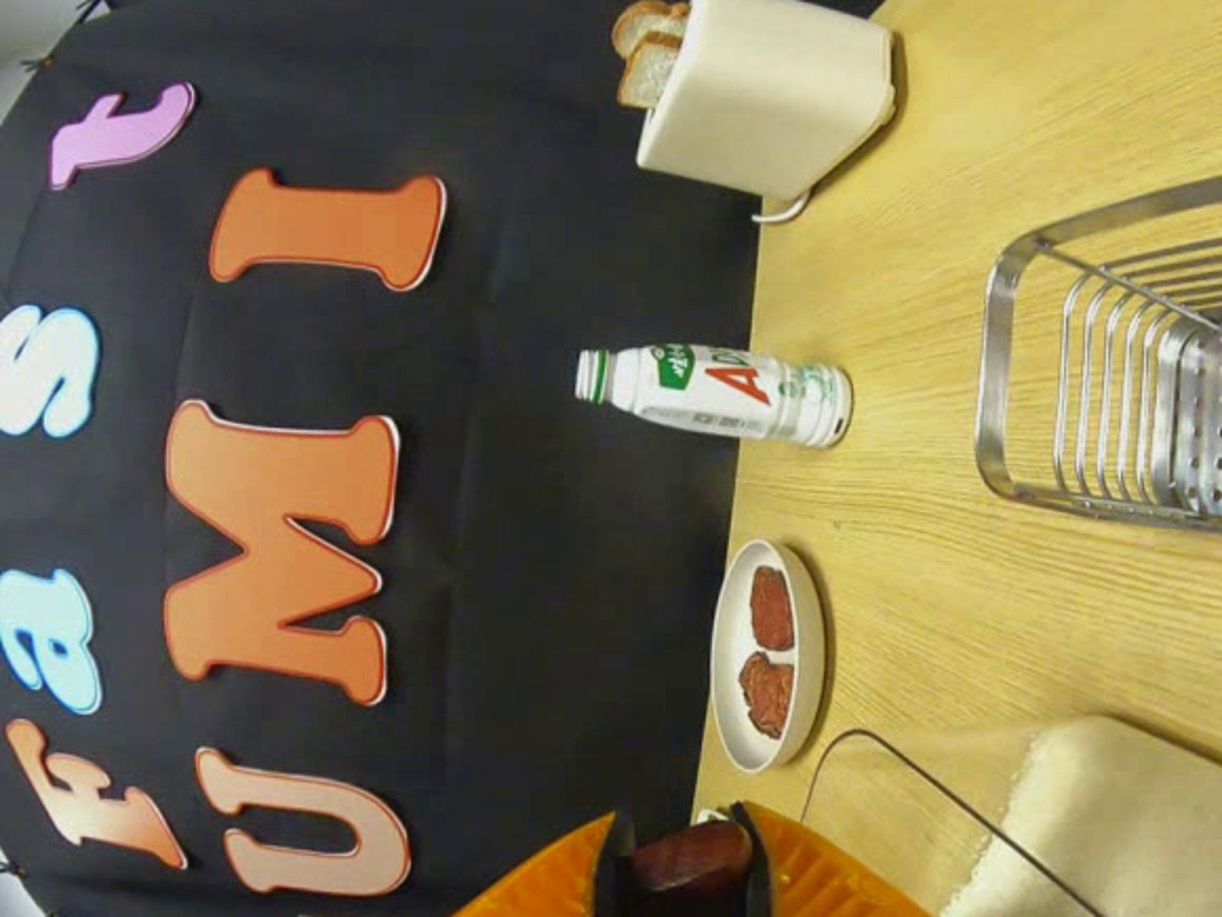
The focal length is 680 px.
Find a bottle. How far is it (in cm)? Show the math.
Pixel: (698, 388)
Edges: (578, 370), (849, 409)
Size in the image = √((849 − 578)² + (409 − 370)²) = 274 px
True size ≈ 17.7 cm
Distance from the camera = focal length × true size ÷ size in the image = 680 × 17.7 ÷ 274 = 43.9 cm
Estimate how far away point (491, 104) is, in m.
0.685
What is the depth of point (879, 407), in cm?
40.8
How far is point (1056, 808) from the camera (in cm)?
21.9
